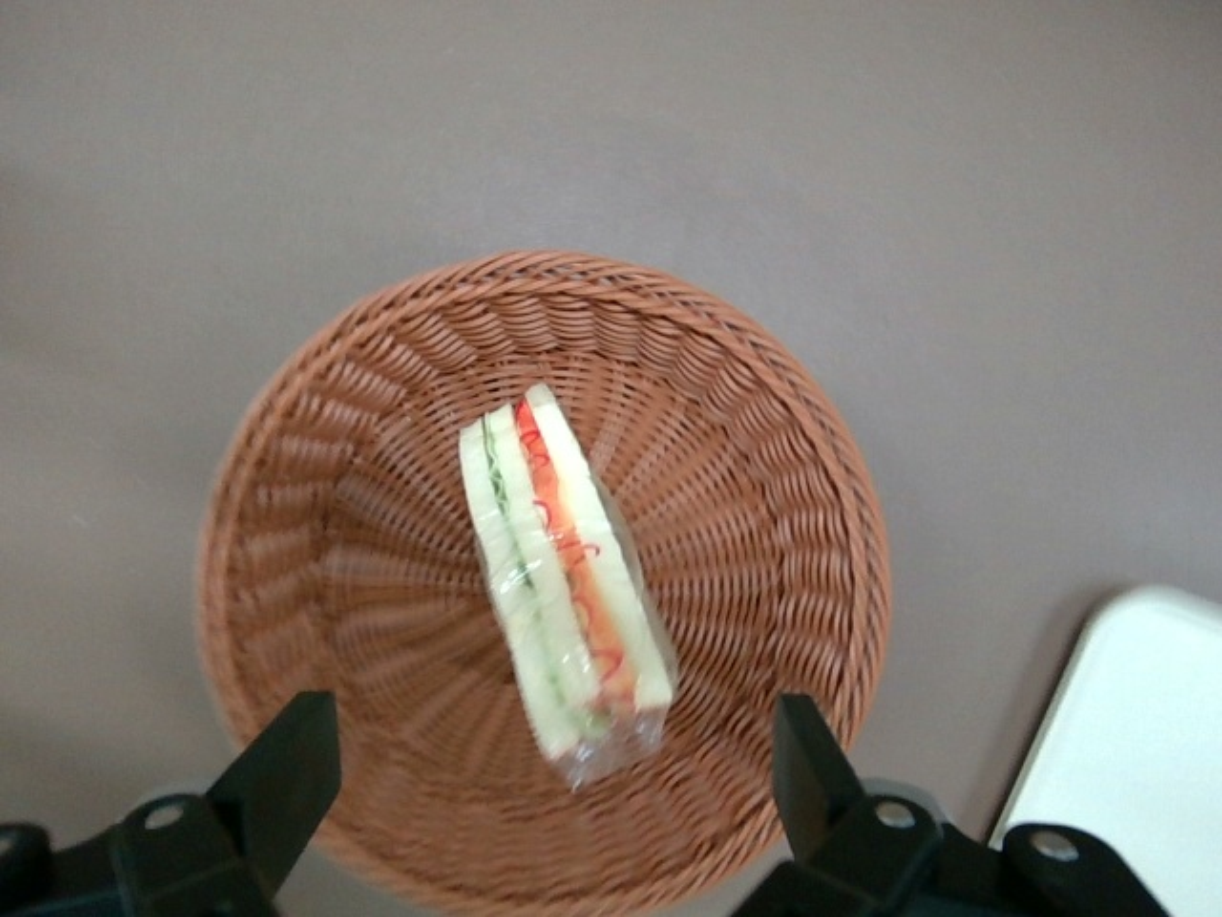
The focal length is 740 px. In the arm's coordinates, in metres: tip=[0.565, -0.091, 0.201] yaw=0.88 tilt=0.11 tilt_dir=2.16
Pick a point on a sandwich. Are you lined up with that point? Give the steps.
Sandwich: at (564, 583)
Spot straight below the gripper: (571, 601)
Offset right in the image ≈ -0.002 m
Offset up in the image ≈ 0.004 m
Image right, in the arm's axes = (cos(yaw), sin(yaw)) = (cos(0.88), sin(0.88)) = (0.637, 0.771)
Image up, in the arm's axes = (-sin(yaw), cos(yaw)) = (-0.771, 0.637)
Move = offset right × image right + offset up × image up = -0.002 × (0.637, 0.771) + 0.004 × (-0.771, 0.637) = (-0.004, 0.001) m
Target = tip + move = (0.565, -0.091) + (-0.004, 0.001) = (0.561, -0.090) m
Length of the move = √((-0.004)² + 0.001²) = 0.004 m
Lined up (within 0.02 m)? 0.004 < 0.02, so yes
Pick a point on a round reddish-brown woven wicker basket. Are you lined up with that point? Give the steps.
Round reddish-brown woven wicker basket: at (764, 459)
Spot straight below the gripper: (571, 601)
Offset right in the image ≈ 0.088 m
Offset up in the image ≈ 0.044 m
Image right, in the arm's axes = (cos(yaw), sin(yaw)) = (cos(0.88), sin(0.88)) = (0.637, 0.771)
Image up, in the arm's axes = (-sin(yaw), cos(yaw)) = (-0.771, 0.637)
Move = offset right × image right + offset up × image up = 0.088 × (0.637, 0.771) + 0.044 × (-0.771, 0.637) = (0.022, 0.096) m
Target = tip + move = (0.565, -0.091) + (0.022, 0.096) = (0.587, 0.005) m
Length of the move = √(0.022² + 0.096²) = 0.098 m
Lined up (within 0.02 m)? 0.098 ≥ 0.02, so no
